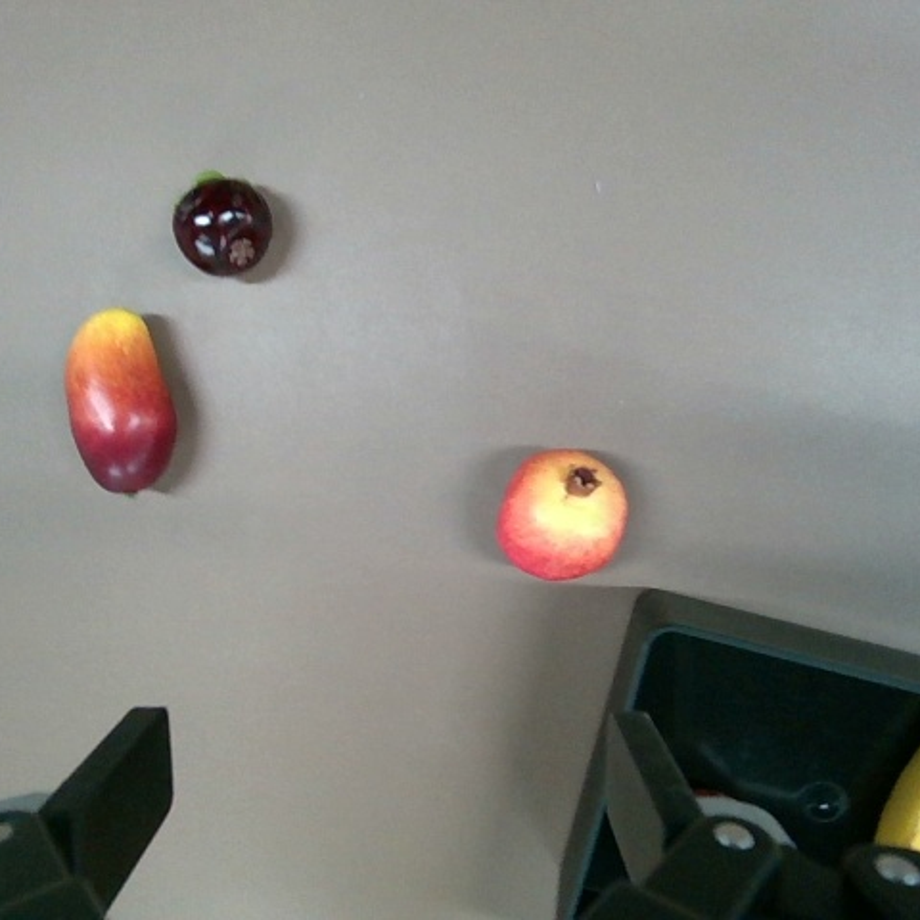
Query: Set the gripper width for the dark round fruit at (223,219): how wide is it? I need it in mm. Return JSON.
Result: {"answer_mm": 57}
